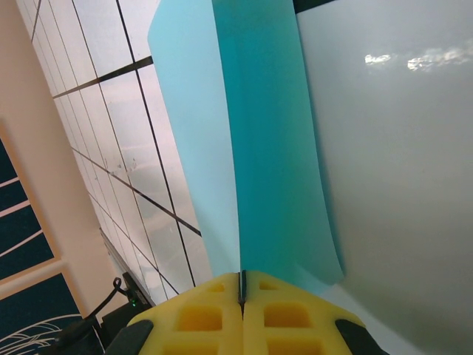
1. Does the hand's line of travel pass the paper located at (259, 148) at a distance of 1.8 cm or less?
Nope
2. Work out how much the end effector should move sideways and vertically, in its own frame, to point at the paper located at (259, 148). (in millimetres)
5 mm right and 42 mm up
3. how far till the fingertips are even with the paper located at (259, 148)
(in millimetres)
Around 14 mm
